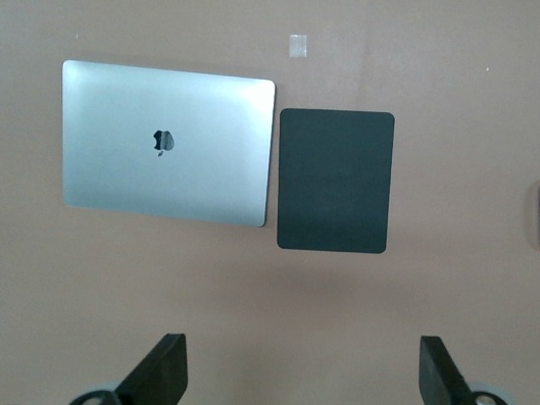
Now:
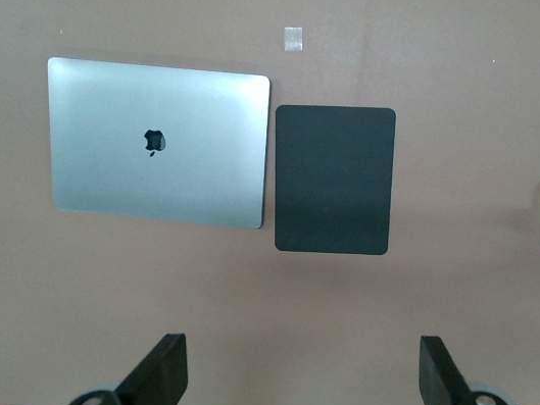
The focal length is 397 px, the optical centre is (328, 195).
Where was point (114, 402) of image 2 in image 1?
on the gripper
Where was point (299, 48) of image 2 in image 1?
[303, 54]
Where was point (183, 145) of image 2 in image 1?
[190, 145]
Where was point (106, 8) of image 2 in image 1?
[120, 15]
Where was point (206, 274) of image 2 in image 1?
[210, 271]
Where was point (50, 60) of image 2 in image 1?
[65, 63]
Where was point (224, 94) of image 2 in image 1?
[231, 97]
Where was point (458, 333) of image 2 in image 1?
[454, 330]
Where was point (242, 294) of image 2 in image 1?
[244, 291]
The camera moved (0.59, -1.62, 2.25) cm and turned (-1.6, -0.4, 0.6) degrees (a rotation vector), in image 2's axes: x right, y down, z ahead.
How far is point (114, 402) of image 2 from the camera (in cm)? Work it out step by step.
Match in image 1: it moves with the camera, so can't triangulate
Depth by eye ≈ 10.8 cm
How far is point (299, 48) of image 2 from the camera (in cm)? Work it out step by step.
Match in image 1: (303, 54)
Lens distortion: small
Without the rotation = (303, 54) rotated by (1.6, 0.4, -0.6) degrees = (304, 42)
Shift in y = 42 − 48 = -6 px, too small to triangulate
Depth by eye ≈ 52.2 cm
